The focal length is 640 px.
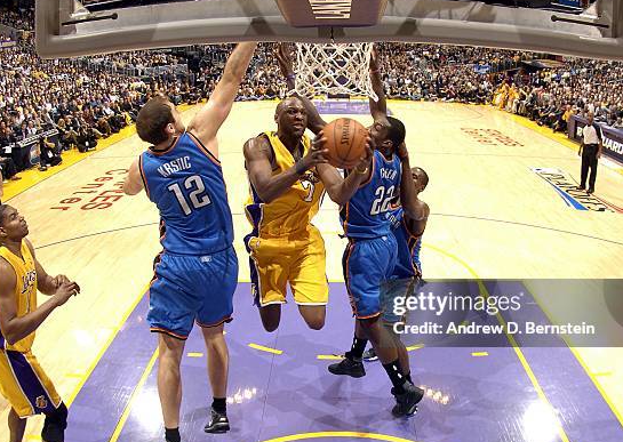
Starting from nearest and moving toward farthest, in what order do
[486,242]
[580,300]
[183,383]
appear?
[183,383]
[580,300]
[486,242]

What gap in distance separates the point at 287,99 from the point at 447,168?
10.1 meters

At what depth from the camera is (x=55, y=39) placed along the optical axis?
8.29 feet

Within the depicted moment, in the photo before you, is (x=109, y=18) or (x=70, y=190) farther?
(x=70, y=190)

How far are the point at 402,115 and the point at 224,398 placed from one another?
1791 centimetres

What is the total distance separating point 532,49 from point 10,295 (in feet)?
10.1

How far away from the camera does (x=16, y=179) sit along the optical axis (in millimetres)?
12828

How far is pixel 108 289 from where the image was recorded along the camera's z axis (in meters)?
7.32

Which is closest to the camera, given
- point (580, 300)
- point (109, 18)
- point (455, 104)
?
point (109, 18)

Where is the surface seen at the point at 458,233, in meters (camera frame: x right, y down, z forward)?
(2.16, 0.18, 9.27)

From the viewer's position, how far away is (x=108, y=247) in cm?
883

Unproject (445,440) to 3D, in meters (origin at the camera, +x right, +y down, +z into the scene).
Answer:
(0.96, 1.57, 4.52)

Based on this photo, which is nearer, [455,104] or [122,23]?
[122,23]

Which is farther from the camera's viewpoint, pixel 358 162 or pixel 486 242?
pixel 486 242

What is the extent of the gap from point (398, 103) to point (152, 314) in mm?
22282

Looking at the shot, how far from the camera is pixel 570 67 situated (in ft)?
84.4

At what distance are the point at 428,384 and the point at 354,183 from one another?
7.49 feet

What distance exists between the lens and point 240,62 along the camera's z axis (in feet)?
12.0

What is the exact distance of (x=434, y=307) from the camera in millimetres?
6800

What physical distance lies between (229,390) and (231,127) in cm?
1429

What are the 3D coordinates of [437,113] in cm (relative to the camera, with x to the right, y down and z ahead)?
(440, -376, 2226)

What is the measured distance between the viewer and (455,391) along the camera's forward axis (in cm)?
513

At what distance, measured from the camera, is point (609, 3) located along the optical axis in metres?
2.50
